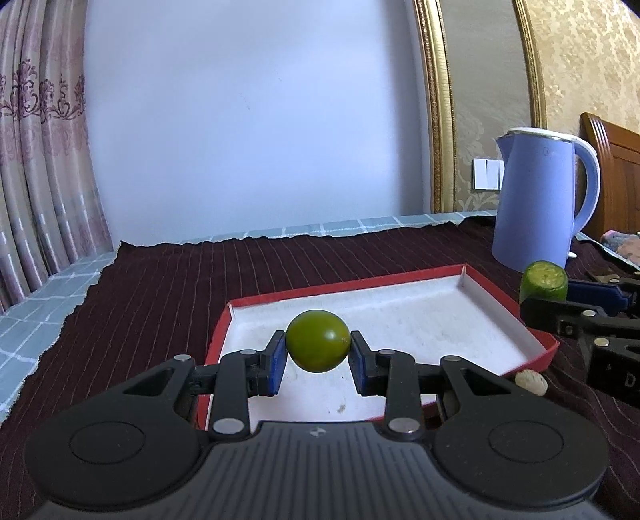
The depth of the pale slice @ [531, 383] is 7.2 inches.
Of the round green tomato @ [317, 341] and the red-walled white tray @ [535, 341], the camera is closer to the round green tomato.
Going straight from the spot at pixel [156, 121] to the pale slice @ [531, 383] covers 45.4 inches.
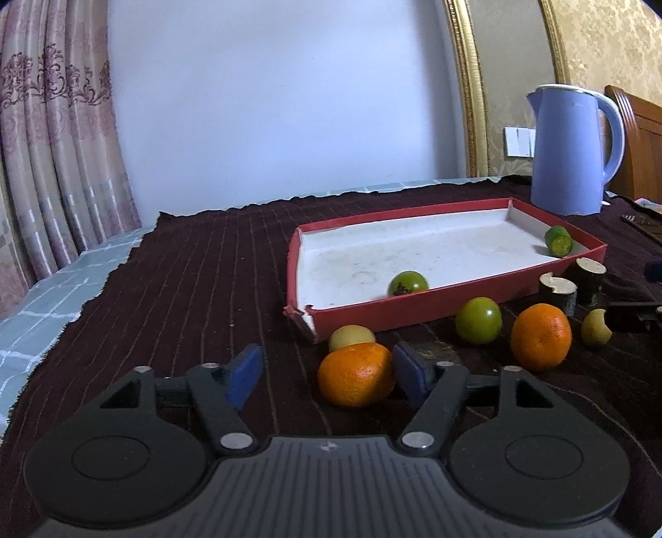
The depth of the smooth plastic kettle @ [571, 153] is 14.4 inches.
Of the matt cardboard tray @ [414, 311] and the dark ribbed cloth @ [186, 282], the camera is closer to the matt cardboard tray.
Going straight from the matt cardboard tray @ [414, 311] to the dark ribbed cloth @ [186, 282] covers 11.0 inches.
